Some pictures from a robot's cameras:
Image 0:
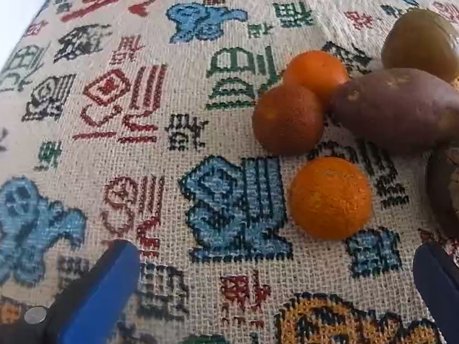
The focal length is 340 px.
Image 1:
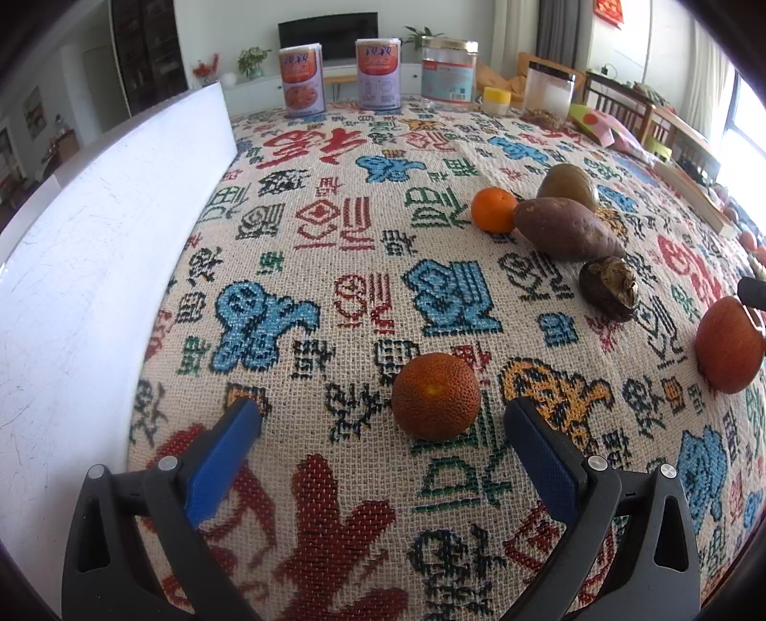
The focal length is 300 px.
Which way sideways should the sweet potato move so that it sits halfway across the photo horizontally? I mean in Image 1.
Left.
